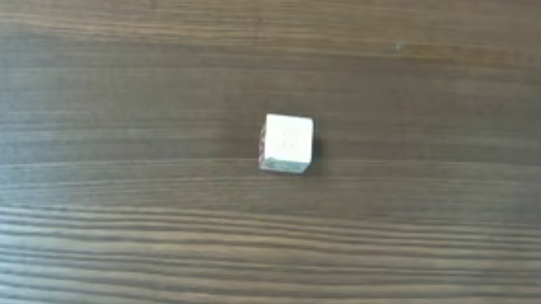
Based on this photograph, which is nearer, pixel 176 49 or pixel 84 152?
pixel 84 152

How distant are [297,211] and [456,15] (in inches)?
7.86

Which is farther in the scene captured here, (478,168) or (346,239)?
(478,168)

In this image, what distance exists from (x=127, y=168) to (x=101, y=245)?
0.05 meters

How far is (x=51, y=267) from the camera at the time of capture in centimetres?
37.6

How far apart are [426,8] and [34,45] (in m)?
0.28

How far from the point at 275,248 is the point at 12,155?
0.596 feet

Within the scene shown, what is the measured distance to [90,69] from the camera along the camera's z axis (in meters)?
0.42

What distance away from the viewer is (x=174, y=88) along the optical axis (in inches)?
16.63

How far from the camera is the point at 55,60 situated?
417 mm

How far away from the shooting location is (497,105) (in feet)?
1.48

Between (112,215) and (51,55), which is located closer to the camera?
(112,215)

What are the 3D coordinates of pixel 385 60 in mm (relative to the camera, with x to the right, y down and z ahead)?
(84, -66, 451)

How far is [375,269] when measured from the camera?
0.40 m

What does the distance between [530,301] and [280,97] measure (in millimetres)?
224

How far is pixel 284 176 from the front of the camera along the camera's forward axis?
0.41 m

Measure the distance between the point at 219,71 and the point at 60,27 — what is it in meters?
0.11

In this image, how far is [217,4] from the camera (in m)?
0.45

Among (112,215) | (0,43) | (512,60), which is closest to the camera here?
(112,215)

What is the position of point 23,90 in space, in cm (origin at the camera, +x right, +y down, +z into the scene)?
(-16.5, -4.0, 40.8)

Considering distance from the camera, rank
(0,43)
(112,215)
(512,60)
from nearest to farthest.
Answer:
(112,215), (0,43), (512,60)

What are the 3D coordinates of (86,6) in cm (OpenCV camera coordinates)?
(-12.9, -10.1, 43.2)

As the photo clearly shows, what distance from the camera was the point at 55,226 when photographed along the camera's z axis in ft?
1.26
